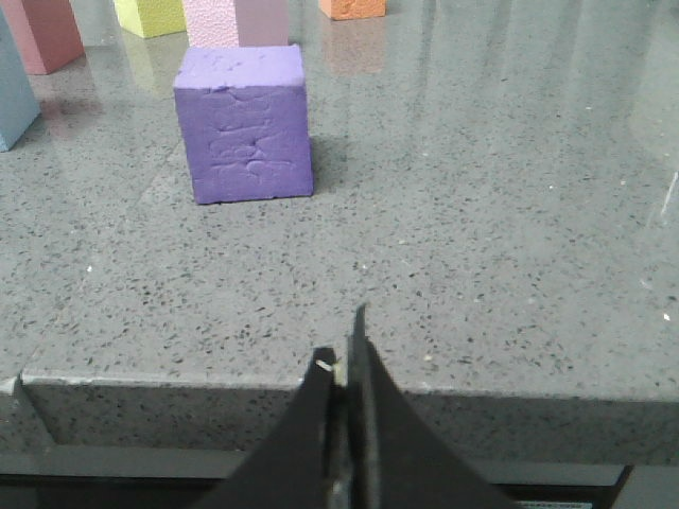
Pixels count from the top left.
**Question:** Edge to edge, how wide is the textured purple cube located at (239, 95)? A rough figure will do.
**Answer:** 2 inches

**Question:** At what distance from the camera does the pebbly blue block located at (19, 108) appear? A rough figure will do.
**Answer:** 13 inches

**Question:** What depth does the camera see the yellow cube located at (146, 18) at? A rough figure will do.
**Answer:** 20 inches

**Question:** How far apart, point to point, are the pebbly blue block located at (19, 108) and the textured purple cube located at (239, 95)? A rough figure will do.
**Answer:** 7 inches

